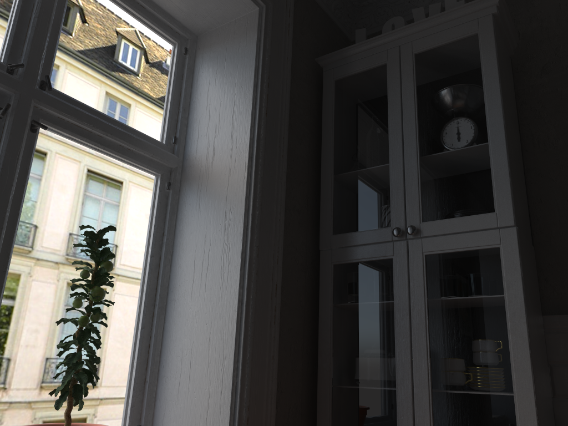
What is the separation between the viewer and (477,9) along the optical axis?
2020 millimetres

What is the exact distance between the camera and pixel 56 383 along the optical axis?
5109mm

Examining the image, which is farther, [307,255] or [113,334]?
[113,334]

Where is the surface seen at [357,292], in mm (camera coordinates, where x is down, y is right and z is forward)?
(322, 211, 1986)

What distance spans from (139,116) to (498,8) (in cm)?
547

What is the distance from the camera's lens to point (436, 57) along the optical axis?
6.86ft

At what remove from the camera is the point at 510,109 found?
201 centimetres

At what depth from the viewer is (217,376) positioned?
1685 mm

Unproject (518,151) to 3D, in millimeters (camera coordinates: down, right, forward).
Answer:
(-254, 885, 2035)

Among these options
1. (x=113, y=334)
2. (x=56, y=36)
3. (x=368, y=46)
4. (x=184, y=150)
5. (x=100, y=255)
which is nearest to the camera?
(x=100, y=255)

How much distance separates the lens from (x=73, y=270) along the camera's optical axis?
5.45 meters

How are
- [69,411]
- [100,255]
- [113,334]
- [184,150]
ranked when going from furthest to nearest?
[113,334]
[184,150]
[100,255]
[69,411]

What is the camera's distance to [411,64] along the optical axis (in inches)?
84.1

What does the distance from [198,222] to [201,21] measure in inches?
36.7

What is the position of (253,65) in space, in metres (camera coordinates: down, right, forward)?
(-0.61, -0.21, 2.03)

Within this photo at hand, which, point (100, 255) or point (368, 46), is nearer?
point (100, 255)

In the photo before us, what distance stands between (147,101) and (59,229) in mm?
2233

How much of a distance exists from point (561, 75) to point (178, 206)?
1.76m

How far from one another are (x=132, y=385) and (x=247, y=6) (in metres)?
1.59

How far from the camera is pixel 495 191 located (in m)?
1.78

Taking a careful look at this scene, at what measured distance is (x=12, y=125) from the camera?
152 centimetres

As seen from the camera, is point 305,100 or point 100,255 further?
point 305,100

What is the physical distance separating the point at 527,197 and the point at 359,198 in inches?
27.5
